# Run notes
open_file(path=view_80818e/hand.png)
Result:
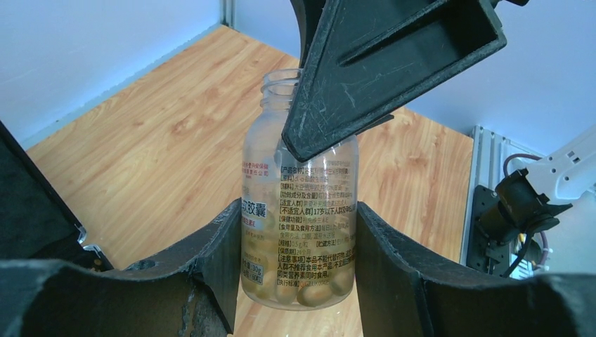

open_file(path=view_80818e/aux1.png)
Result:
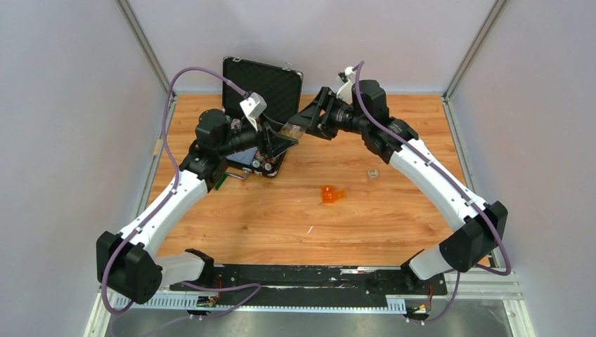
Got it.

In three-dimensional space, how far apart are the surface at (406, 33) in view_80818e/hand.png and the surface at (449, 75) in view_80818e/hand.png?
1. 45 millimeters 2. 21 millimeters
2
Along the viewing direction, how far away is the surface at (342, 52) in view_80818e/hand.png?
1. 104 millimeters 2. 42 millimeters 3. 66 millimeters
1
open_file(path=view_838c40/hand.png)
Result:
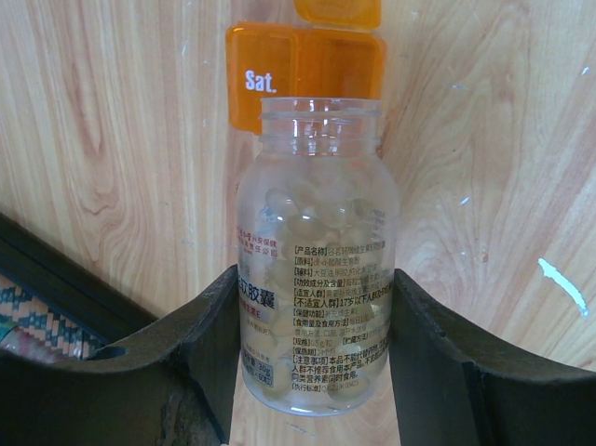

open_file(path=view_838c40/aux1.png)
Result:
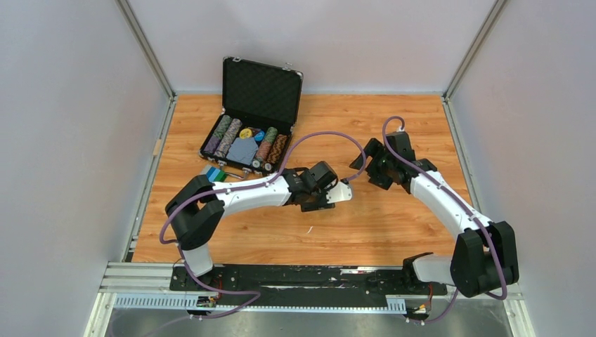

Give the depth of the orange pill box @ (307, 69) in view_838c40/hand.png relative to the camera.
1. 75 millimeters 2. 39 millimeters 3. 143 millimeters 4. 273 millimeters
3
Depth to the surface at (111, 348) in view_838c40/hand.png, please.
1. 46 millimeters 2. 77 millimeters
2
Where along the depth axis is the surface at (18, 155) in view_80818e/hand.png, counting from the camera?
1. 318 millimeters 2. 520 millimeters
1
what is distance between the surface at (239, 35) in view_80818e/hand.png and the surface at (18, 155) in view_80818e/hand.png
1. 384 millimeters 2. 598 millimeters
2
